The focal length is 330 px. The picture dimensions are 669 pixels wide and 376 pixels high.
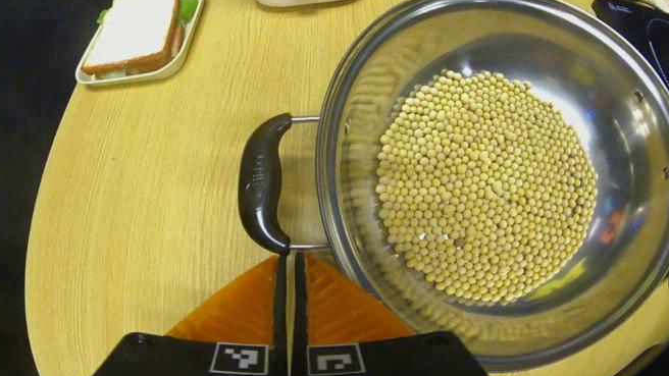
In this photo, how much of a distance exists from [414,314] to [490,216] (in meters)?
0.085

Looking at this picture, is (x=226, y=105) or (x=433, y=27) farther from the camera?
(x=226, y=105)

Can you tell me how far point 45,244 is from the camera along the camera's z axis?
0.203m

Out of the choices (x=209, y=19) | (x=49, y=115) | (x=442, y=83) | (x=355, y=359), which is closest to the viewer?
(x=355, y=359)

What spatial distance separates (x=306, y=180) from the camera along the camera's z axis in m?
0.217

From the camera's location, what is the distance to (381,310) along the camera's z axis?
0.356 ft

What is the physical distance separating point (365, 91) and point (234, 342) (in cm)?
15.9

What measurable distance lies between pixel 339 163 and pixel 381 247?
0.235ft

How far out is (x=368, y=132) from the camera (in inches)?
7.97

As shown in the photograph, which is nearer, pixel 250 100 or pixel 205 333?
pixel 205 333

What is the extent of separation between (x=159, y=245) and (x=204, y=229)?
0.122 ft

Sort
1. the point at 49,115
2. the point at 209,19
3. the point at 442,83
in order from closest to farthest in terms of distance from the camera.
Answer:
the point at 442,83, the point at 209,19, the point at 49,115

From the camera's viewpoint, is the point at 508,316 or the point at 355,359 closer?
the point at 355,359

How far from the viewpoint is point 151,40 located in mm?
219

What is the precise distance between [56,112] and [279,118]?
21.12 inches

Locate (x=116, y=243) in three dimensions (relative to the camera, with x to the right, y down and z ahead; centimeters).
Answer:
(-15.8, 5.6, 20.4)

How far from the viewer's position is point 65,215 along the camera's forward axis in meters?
0.210

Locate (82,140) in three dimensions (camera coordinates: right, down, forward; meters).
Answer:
(-0.230, -0.037, 0.232)

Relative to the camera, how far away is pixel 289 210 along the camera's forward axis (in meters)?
0.211

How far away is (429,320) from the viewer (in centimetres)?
16.3

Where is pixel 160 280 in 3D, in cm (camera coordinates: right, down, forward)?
(-11.5, 7.9, 19.5)

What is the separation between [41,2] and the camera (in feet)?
0.938

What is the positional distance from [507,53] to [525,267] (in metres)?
0.172
